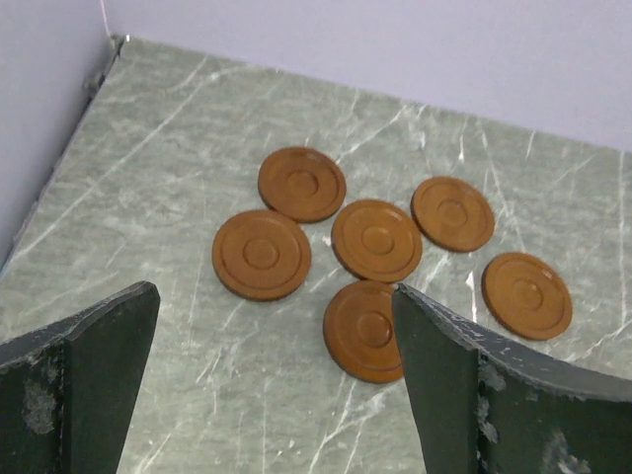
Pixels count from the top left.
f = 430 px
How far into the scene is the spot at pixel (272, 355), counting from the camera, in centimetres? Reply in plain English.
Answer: The spot at pixel (272, 355) is at a depth of 42.6 cm.
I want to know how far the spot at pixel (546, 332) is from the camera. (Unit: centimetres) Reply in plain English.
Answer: In camera coordinates, the spot at pixel (546, 332) has a depth of 49.5 cm.
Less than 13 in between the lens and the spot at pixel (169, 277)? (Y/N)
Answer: N
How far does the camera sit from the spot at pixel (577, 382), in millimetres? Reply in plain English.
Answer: The range from the camera to the spot at pixel (577, 382) is 68 mm.
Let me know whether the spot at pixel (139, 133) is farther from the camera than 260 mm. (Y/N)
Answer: Y
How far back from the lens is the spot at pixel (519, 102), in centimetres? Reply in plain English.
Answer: In camera coordinates, the spot at pixel (519, 102) has a depth of 64.5 cm.
